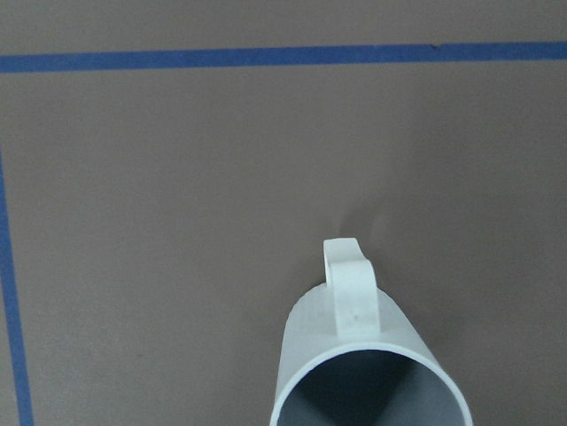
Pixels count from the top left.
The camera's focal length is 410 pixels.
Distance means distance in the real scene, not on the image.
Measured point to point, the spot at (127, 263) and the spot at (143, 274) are 13 mm apart.
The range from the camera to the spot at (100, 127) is 249 mm.
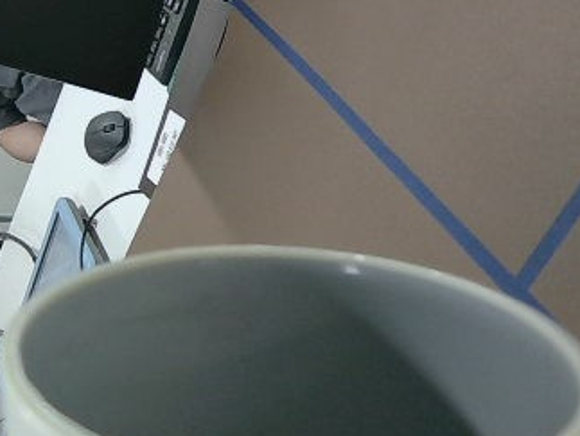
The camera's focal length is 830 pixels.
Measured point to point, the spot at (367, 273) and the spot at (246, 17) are 589 mm apart.
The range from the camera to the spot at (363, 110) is 557 mm.
